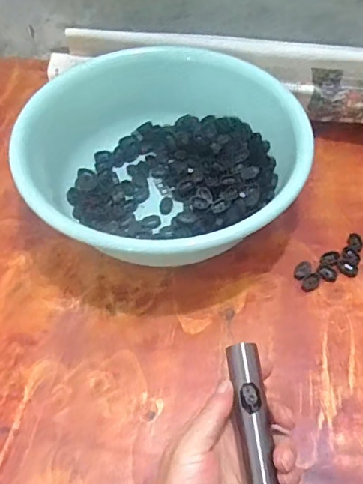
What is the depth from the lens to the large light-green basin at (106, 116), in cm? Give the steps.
Edges: (7, 152), (315, 152)
True span parallel to the image plane ~ 33.3 cm
Span in pixels = 315 - 7 = 308 px
Focal length ~ 490 px
Distance from the camera = focal length * true span / span in pixels = 490 * 33.3 / 308 = 53.0 cm
